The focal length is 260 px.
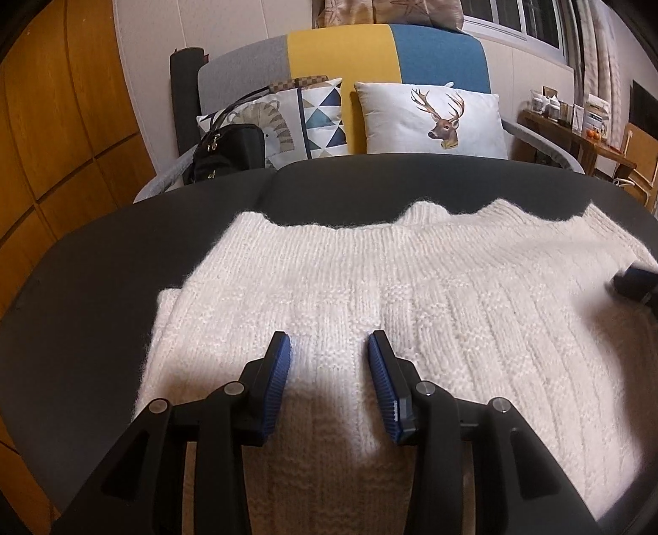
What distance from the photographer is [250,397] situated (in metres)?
0.072

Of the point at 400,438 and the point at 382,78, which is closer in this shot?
the point at 400,438

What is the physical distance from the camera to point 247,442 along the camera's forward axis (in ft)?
0.201

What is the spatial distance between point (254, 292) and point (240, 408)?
89mm

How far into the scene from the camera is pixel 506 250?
0.151 m

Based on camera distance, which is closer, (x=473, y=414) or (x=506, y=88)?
(x=473, y=414)

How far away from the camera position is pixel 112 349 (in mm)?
171

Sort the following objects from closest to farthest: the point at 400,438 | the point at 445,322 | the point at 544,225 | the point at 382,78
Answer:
the point at 400,438, the point at 445,322, the point at 544,225, the point at 382,78

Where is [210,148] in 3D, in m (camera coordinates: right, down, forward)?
(-0.365, -0.371, 0.686)

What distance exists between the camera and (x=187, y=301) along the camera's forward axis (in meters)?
0.141

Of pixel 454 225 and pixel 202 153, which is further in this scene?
pixel 202 153

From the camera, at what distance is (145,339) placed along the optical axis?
17.6 cm

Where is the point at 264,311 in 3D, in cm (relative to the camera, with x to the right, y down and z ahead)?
(-3.5, 2.4, 13.7)

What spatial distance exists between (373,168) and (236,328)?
0.304 m

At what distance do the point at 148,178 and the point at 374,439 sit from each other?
1555 millimetres

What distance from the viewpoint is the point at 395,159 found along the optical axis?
369mm

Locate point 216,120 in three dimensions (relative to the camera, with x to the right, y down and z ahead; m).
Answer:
(-0.375, -0.497, 0.711)

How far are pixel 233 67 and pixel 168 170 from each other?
47.0cm

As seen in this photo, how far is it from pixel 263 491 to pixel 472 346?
4.11 inches

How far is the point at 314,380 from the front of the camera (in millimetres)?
101

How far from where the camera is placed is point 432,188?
287 mm

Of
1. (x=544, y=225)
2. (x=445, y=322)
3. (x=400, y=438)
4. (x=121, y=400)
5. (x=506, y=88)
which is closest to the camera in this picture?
(x=400, y=438)

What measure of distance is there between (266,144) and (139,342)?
71.7 centimetres
